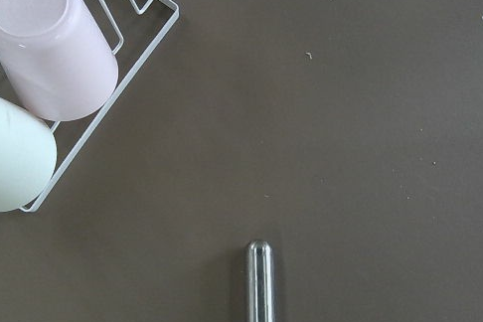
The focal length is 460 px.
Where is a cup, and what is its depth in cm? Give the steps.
Position in the image: (58, 62)
Edges: (5, 70), (93, 21)
Size in pixels = sqrt((93 - 5)^2 + (70 - 21)^2) = 101 px
True size: about 6.3 cm
Distance = focal length * true size / size in pixels = 460 * 6.3 / 101 = 28.7 cm
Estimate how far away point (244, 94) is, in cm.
43.0
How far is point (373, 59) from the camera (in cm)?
43.8
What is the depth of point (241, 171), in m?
0.417
